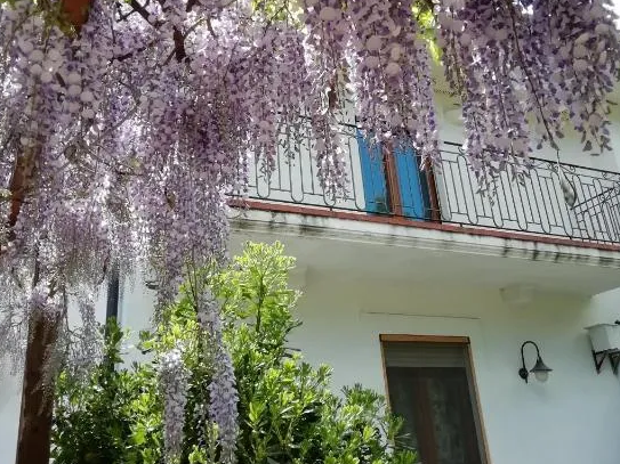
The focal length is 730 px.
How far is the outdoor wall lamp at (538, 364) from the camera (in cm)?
653.1
